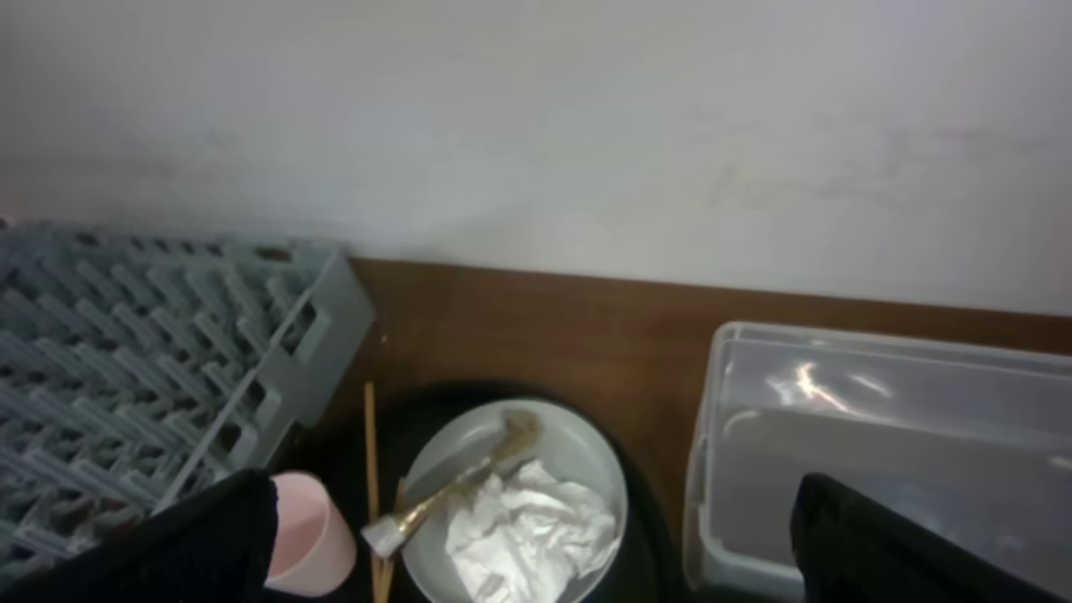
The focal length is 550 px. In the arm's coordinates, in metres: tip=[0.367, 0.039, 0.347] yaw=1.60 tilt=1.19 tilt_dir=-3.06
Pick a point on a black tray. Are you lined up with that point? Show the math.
Black tray: pixel (642, 578)
Spot straight below the gripper: below the image
Gap right in the image ≈ 0.039 m
Gap up in the image ≈ 0.088 m
Image right, in the arm's axes = (cos(yaw), sin(yaw)) = (cos(1.60), sin(1.60)) = (-0.029, 1.000)
Image up, in the arm's axes = (-sin(yaw), cos(yaw)) = (-1.000, -0.029)
Move = gap right * image right + gap up * image up = 0.039 * (-0.029, 1.000) + 0.088 * (-1.000, -0.029) = (-0.089, 0.036) m
Target = tip + move = (0.367, 0.039) + (-0.089, 0.036) = (0.278, 0.075) m
Length of the move = sqrt((-0.089)^2 + 0.036^2) = 0.096 m
Lined up (within 0.02 m)? 0.096 >= 0.02, so no
